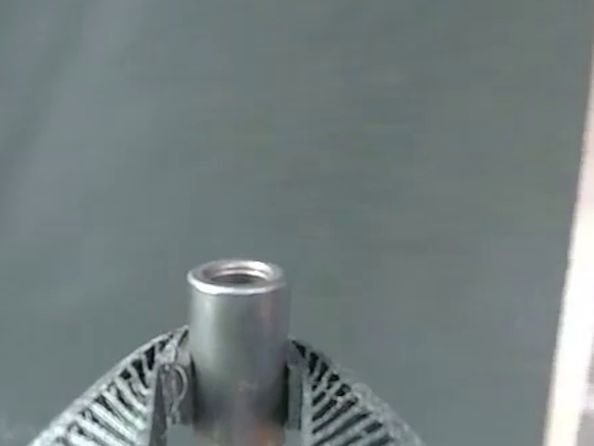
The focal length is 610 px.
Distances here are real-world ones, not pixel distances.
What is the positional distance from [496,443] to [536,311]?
0.064 meters

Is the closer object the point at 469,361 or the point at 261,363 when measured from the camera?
the point at 261,363

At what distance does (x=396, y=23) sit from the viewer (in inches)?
13.92

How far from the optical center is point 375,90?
33.9 cm

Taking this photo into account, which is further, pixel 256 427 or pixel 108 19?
pixel 108 19

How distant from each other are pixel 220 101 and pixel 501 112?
0.489 ft

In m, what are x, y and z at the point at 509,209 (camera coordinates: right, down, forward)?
(0.104, -0.006, 0.311)

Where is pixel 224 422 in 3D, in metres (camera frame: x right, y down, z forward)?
(-0.015, 0.040, 0.120)

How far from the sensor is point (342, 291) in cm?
29.9

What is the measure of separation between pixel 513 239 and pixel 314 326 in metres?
0.105

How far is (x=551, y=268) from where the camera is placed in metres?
0.300

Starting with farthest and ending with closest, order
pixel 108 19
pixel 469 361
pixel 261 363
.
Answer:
pixel 108 19 → pixel 469 361 → pixel 261 363

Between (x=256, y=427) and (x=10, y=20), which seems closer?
(x=256, y=427)

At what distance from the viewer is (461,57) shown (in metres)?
0.343

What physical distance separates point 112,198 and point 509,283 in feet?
0.672

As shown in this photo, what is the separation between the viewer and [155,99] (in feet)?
1.127

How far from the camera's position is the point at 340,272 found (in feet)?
0.993

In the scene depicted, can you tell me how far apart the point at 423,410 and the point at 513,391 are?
1.63 inches

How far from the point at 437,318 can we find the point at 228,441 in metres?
0.191

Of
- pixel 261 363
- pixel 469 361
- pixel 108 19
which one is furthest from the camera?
pixel 108 19

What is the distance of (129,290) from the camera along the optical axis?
0.302 m

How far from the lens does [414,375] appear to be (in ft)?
0.936

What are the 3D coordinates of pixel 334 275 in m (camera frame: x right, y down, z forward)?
(0.018, 0.026, 0.302)
